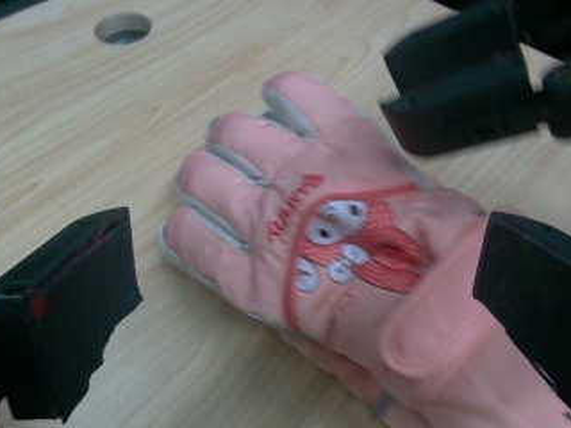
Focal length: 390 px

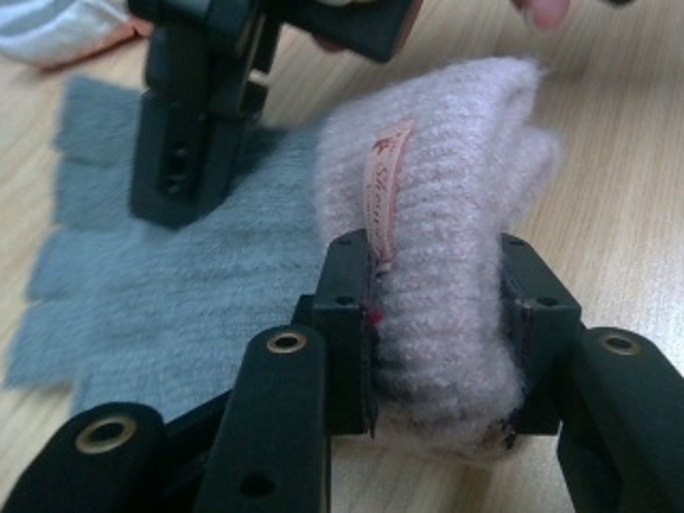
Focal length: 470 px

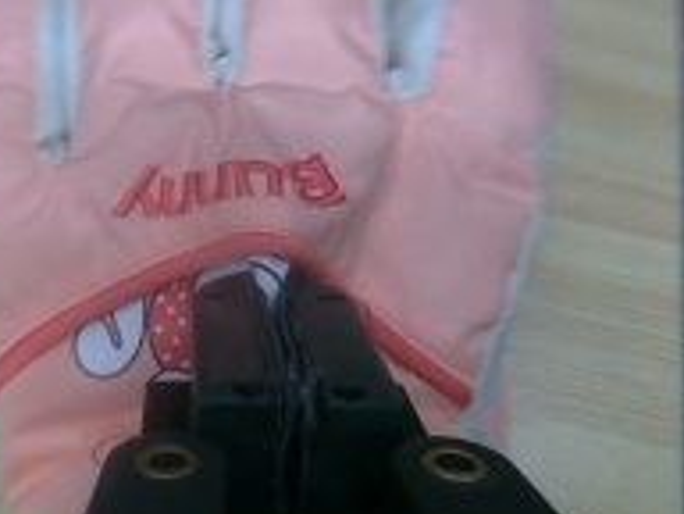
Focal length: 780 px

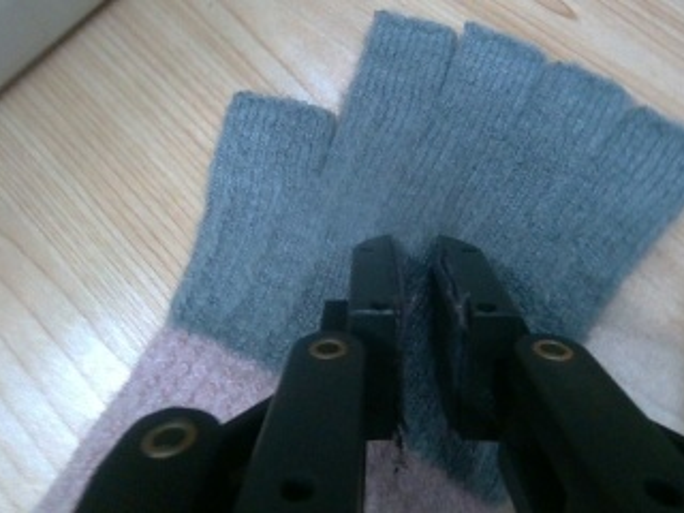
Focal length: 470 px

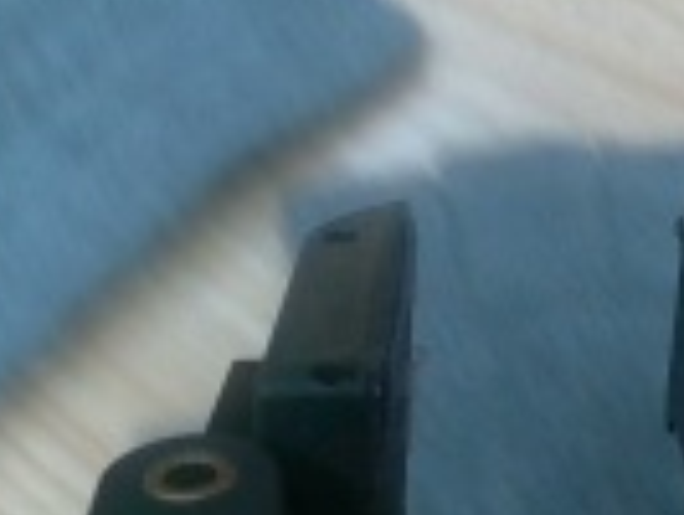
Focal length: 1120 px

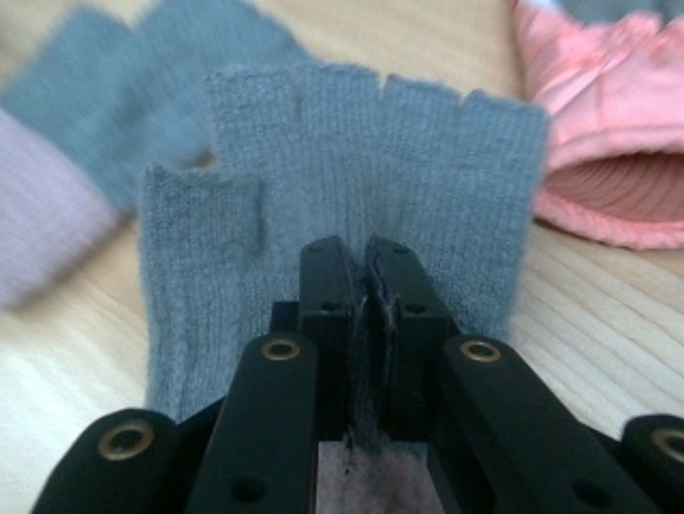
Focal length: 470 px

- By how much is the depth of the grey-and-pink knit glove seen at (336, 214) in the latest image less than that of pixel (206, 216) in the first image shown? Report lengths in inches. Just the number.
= 3.2
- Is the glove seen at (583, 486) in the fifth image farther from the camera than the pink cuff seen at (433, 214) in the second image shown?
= Yep
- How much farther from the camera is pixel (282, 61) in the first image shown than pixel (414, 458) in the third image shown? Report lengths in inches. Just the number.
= 9.9
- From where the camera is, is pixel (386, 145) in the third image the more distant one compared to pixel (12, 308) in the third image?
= Yep
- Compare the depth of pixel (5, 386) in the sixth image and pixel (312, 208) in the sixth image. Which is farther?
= pixel (5, 386) in the sixth image
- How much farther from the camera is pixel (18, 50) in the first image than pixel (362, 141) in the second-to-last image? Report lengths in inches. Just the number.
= 5.1
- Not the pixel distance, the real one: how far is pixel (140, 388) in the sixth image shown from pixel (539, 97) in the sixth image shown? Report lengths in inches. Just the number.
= 6.4
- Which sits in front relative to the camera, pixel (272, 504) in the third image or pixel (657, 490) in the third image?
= pixel (272, 504) in the third image
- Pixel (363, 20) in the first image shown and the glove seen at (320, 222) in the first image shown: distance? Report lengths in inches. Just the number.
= 11.5
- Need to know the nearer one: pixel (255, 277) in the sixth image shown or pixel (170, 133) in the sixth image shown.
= pixel (255, 277) in the sixth image shown
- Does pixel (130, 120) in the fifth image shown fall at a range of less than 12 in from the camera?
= Yep
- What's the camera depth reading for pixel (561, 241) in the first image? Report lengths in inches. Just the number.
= 3.0
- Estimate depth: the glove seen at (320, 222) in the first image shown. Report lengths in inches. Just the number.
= 5.9
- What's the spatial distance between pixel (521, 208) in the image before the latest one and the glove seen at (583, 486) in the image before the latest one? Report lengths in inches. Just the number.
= 1.7
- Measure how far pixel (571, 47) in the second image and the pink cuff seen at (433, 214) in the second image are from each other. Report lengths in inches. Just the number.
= 5.0
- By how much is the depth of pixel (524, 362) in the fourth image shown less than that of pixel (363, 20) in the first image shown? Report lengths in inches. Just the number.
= 11.9
